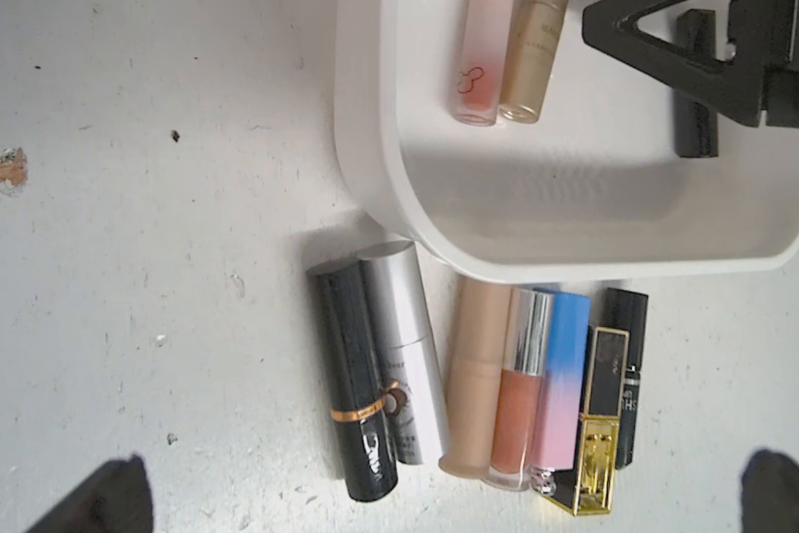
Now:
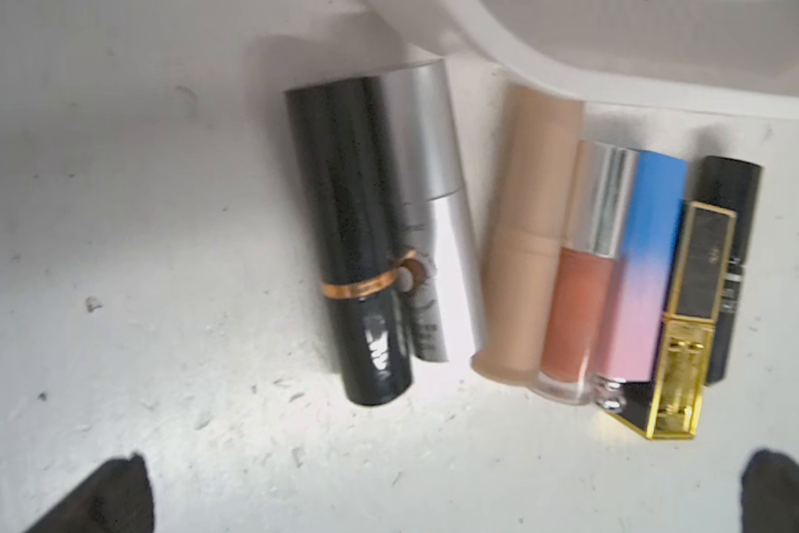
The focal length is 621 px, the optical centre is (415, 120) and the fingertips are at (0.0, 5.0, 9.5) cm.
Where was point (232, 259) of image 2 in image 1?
[266, 397]
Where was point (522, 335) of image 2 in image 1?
[476, 439]
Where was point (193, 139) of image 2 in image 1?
[241, 312]
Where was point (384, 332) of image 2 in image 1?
[377, 444]
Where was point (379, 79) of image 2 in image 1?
[370, 262]
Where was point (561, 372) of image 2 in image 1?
[506, 466]
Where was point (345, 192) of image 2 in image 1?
[348, 344]
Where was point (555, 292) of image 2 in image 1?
[499, 404]
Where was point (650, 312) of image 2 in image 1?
[570, 414]
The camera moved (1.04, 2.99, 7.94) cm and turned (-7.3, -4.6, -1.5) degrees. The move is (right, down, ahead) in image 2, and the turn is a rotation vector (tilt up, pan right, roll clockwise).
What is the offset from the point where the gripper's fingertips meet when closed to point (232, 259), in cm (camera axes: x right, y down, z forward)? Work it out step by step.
Match in image 1: (266, 397)
Lens distortion: small
With the camera's turn undone = (266, 397) rotated by (7.3, 4.6, 1.5) degrees = (318, 300)
Disparity in x = 318 - 232 = 86 px
Pixels from centre = 318 - 415 = -97 px
Depth = (focal length * move right - pixels from centre * move ahead) / disparity = (621 * 1.04 - (-97) * 7.94) / 86 = (645.84 - (-770.18)) / 86 = 1416.02 / 86 = 16.5 cm
Right of the camera: about -4.9 cm
Down from the camera: about 3.5 cm
From the fingertips = (right, down, depth) - fingertips = (-4.9, 3.5, 16.5) - (0.0, 5.0, 9.5) = (-4.9, -1.5, 7.0) cm
Would the fingertips close on that exact spot? no
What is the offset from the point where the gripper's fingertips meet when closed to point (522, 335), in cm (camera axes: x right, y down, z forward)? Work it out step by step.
Match in image 1: (476, 439)
Lens distortion: small, but non-square pixels can throw off triangulation
Estimated depth: about 18.8 cm
Right of the camera: about 3.2 cm
Down from the camera: about 6.1 cm
From the fingertips = (right, down, depth) - fingertips = (3.2, 6.1, 18.8) - (0.0, 5.0, 9.5) = (3.2, 1.1, 9.3) cm
Would the fingertips close on that exact spot? no
